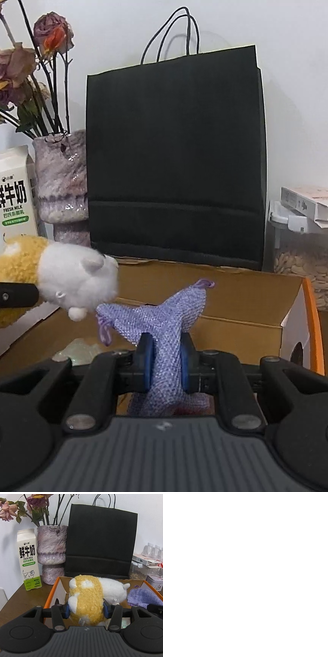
The distance from the camera to the plush toy @ (87, 594) is thirteen centimetres.
From the viewpoint of this photo, the paper bag @ (100, 544) is thirty-one centimetres away.
The distance from the camera to the milk carton @ (28, 559) minus the distance to the open box @ (51, 594) comes out to eight centimetres.
The vase @ (52, 554) lies at roughly thirty-two centimetres from the camera.
